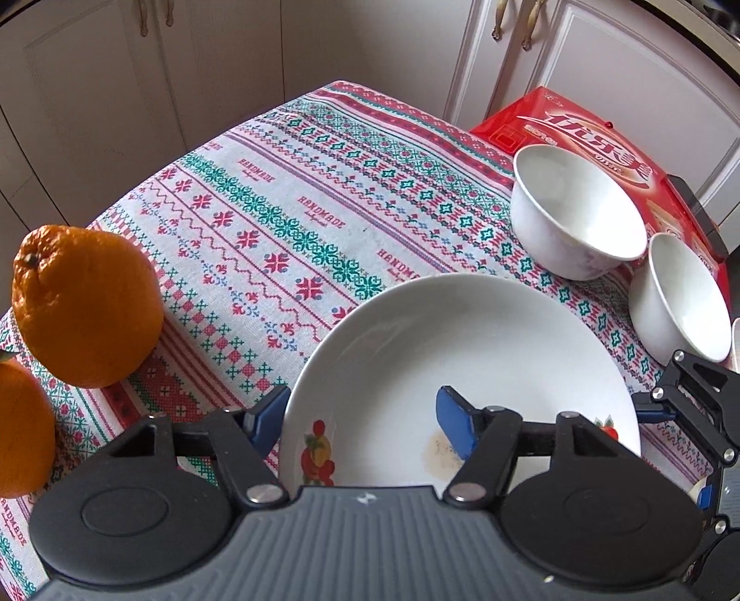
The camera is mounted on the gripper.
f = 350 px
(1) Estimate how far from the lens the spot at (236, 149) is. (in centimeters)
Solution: 25.3 cm
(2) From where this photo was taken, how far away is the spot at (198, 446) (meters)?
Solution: 0.088 m
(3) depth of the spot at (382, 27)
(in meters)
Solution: 0.594 m
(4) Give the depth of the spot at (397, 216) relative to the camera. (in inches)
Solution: 9.1 in
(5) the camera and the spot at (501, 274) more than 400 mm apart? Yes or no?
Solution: No
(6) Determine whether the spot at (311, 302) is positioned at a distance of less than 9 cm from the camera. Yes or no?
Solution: No
